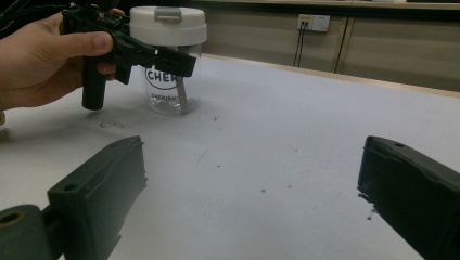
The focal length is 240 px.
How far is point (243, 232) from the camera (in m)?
0.16
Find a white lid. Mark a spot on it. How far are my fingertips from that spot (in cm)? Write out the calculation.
Where the fingertips would meet: at (248, 143), depth ≈ 11.2 cm
White lid: at (163, 26), depth ≈ 23.0 cm
Forward = object depth - fingertip depth = 23.0 - 11.2 = 11.8 cm
Right of the fingertips ≈ -7.4 cm
Down from the fingertips ≈ -10.8 cm
Distance = √(forward² + right² + down²) = √(11.8² + (-7.4)² + (-10.8)²) = 17.6 cm
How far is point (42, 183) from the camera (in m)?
0.19
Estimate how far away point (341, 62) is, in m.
1.40
